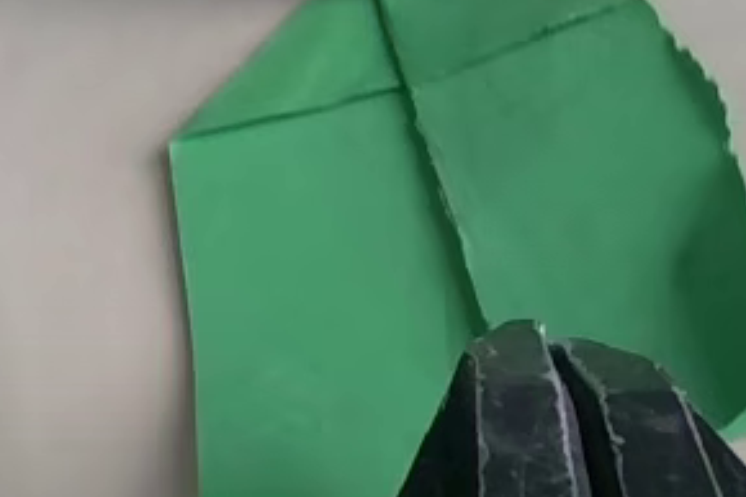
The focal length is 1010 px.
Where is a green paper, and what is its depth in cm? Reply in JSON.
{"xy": [477, 142], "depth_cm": 15.5}
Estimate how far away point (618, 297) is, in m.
0.139
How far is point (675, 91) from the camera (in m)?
0.153
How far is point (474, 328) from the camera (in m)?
0.139
